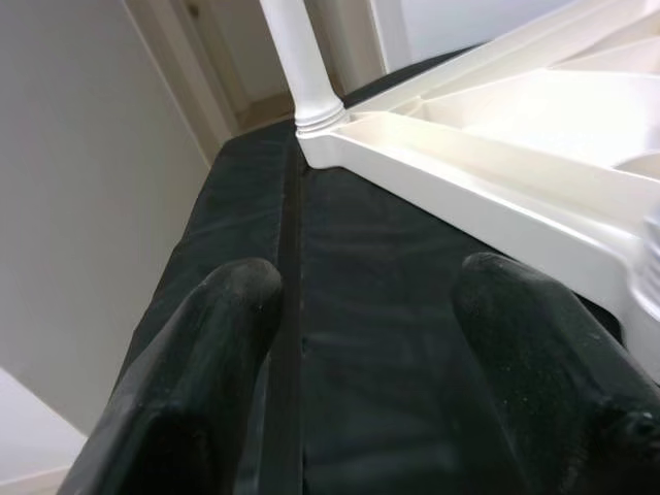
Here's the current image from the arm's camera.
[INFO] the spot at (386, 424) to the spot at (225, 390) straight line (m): 0.127
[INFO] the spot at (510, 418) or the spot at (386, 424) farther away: spot at (386, 424)
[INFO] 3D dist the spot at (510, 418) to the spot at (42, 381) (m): 0.931
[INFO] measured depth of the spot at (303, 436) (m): 0.181
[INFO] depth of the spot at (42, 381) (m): 0.778
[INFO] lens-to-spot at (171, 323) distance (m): 0.070
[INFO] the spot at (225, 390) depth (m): 0.065
